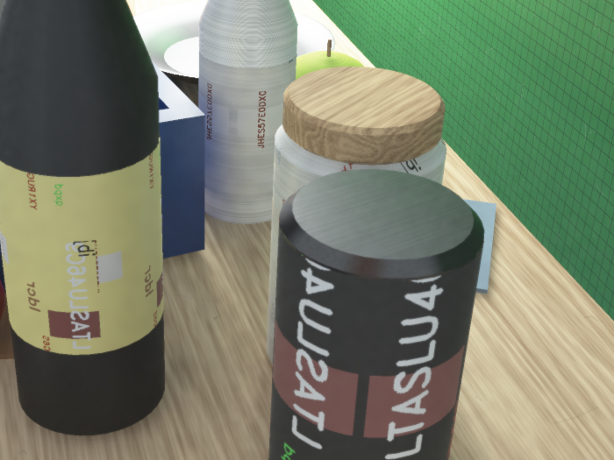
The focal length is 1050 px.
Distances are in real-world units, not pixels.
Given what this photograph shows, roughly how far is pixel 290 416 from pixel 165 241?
0.189 metres

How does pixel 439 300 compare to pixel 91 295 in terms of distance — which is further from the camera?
pixel 91 295

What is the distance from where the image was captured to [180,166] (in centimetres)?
50.5

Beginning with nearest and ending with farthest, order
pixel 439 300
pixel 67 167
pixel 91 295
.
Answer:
pixel 439 300, pixel 67 167, pixel 91 295

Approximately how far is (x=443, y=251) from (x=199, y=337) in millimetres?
187

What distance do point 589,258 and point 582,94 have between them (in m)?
0.116

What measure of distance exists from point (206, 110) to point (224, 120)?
0.040 ft

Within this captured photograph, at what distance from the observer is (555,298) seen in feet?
1.700

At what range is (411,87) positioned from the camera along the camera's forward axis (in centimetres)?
41.2

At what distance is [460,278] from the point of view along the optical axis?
0.321 m

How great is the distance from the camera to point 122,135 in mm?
355

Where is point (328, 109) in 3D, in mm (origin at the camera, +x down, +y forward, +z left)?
(-45, 390, -8)

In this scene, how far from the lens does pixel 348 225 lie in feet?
1.073

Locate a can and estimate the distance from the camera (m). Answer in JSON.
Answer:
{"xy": [370, 334], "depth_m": 0.321}

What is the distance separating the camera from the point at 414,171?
0.390 m

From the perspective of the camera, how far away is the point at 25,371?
0.407m

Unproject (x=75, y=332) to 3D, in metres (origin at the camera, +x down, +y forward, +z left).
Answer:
(0.038, 0.387, 0.085)
